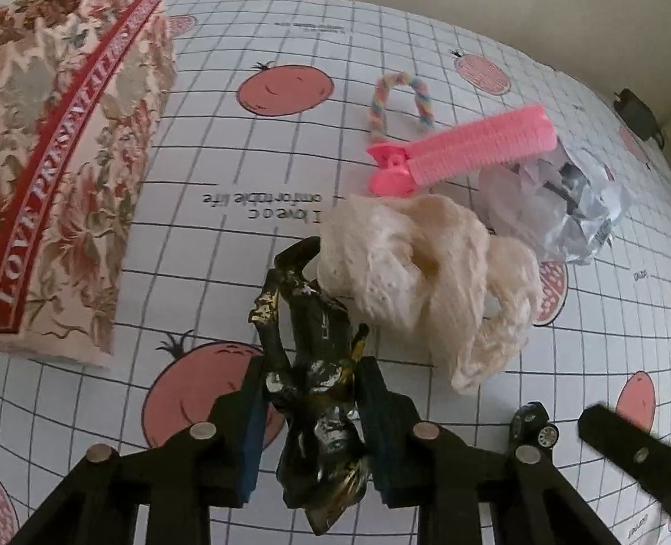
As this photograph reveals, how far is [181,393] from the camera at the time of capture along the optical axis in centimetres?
14.1

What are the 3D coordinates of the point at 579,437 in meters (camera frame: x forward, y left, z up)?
(0.160, -0.157, -0.102)

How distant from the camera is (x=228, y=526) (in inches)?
4.75

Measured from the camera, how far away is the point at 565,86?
313mm

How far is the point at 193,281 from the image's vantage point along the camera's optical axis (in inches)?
6.41

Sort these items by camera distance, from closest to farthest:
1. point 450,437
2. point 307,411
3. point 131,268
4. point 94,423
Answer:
point 450,437, point 307,411, point 94,423, point 131,268

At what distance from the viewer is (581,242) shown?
0.505 ft

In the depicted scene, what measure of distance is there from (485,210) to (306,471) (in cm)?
18.5

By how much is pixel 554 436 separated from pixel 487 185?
0.137 m

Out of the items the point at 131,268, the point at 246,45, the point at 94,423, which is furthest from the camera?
the point at 246,45

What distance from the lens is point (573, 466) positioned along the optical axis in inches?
5.99

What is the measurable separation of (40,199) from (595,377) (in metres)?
0.308

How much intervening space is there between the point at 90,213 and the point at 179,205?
6.2cm

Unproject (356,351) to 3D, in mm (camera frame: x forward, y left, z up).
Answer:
(119, -7, -28)

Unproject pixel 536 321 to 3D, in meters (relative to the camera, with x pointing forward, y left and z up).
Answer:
(0.184, -0.124, -0.029)

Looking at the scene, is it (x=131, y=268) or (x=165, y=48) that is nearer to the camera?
(x=131, y=268)

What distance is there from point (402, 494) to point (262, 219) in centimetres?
15.0

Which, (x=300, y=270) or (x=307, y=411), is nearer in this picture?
(x=307, y=411)

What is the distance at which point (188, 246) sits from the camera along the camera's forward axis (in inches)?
6.67

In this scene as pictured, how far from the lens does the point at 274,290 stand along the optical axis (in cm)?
13.2

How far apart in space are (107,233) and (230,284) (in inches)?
2.66

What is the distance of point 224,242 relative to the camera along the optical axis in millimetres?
173

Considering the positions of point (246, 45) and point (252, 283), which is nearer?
point (252, 283)
